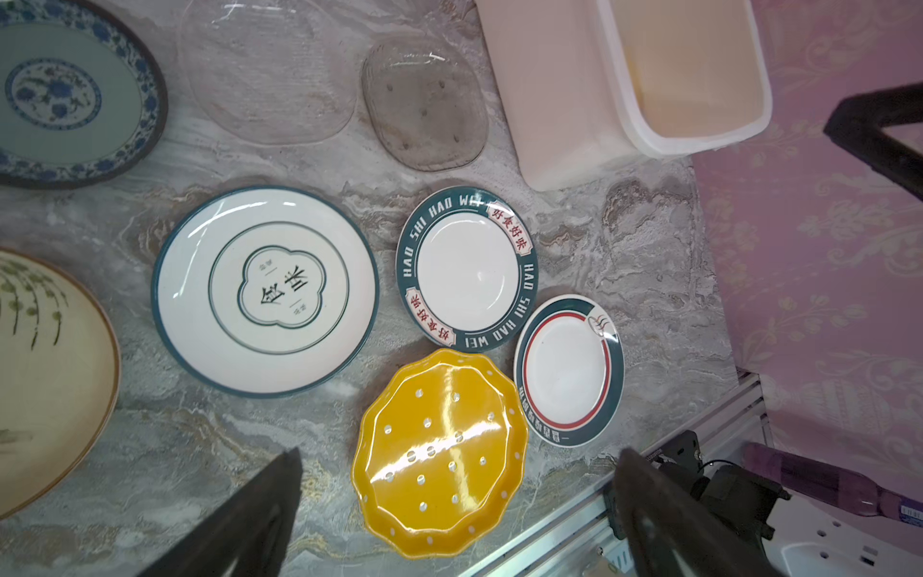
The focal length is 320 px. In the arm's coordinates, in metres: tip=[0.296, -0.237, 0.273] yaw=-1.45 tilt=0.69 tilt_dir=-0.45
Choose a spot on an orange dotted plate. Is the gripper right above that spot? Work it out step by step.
Orange dotted plate: pixel (443, 433)
Spot straight below the gripper: (354, 359)
Gap right in the picture ≈ 0.096 m
Gap up in the picture ≈ -0.080 m
Picture right, in the arm's axes = (cos(yaw), sin(yaw)) = (cos(-1.45), sin(-1.45)) = (0.121, -0.993)
Picture up, in the arm's axes = (-sin(yaw), cos(yaw)) = (0.993, 0.121)
Move = gap right × picture right + gap up × picture up = 0.096 × (0.121, -0.993) + (-0.080) × (0.993, 0.121) = (-0.068, -0.105) m
Goal = tip + move = (0.296, -0.237) + (-0.068, -0.105) = (0.228, -0.342) m
Distance to move = √((-0.068)² + (-0.105)²) = 0.125 m
Lined up (within 0.02 m)? 0.125 ≥ 0.02, so no
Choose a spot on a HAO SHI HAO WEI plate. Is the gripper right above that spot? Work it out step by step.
HAO SHI HAO WEI plate: pixel (466, 265)
Spot straight below the gripper: (354, 359)
Gap right in the picture ≈ 0.125 m
Gap up in the picture ≈ 0.097 m
Picture right, in the arm's axes = (cos(yaw), sin(yaw)) = (cos(-1.45), sin(-1.45)) = (0.121, -0.993)
Picture up, in the arm's axes = (-sin(yaw), cos(yaw)) = (0.993, 0.121)
Move = gap right × picture right + gap up × picture up = 0.125 × (0.121, -0.993) + 0.097 × (0.993, 0.121) = (0.111, -0.112) m
Goal = tip + move = (0.296, -0.237) + (0.111, -0.112) = (0.407, -0.349) m
Distance to move = √(0.111² + (-0.112)²) = 0.158 m
Lined up (within 0.02 m)? 0.158 ≥ 0.02, so no
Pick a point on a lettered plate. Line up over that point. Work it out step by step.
Lettered plate: pixel (568, 369)
Spot straight below the gripper: (354, 359)
Gap right in the picture ≈ 0.277 m
Gap up in the picture ≈ -0.027 m
Picture right, in the arm's axes = (cos(yaw), sin(yaw)) = (cos(-1.45), sin(-1.45)) = (0.121, -0.993)
Picture up, in the arm's axes = (-sin(yaw), cos(yaw)) = (0.993, 0.121)
Move = gap right × picture right + gap up × picture up = 0.277 × (0.121, -0.993) + (-0.027) × (0.993, 0.121) = (0.007, -0.278) m
Goal = tip + move = (0.296, -0.237) + (0.007, -0.278) = (0.303, -0.515) m
Distance to move = √(0.007² + (-0.278)²) = 0.278 m
Lined up already (within 0.02 m)? 0.278 ≥ 0.02, so no
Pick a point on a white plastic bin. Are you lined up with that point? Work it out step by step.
White plastic bin: pixel (626, 81)
Spot straight below the gripper: (354, 359)
Gap right in the picture ≈ 0.181 m
Gap up in the picture ≈ 0.215 m
Picture right, in the arm's axes = (cos(yaw), sin(yaw)) = (cos(-1.45), sin(-1.45)) = (0.121, -0.993)
Picture up, in the arm's axes = (-sin(yaw), cos(yaw)) = (0.993, 0.121)
Move = gap right × picture right + gap up × picture up = 0.181 × (0.121, -0.993) + 0.215 × (0.993, 0.121) = (0.235, -0.154) m
Goal = tip + move = (0.296, -0.237) + (0.235, -0.154) = (0.531, -0.391) m
Distance to move = √(0.235² + (-0.154)²) = 0.281 m
Lined up (within 0.02 m)? 0.281 ≥ 0.02, so no
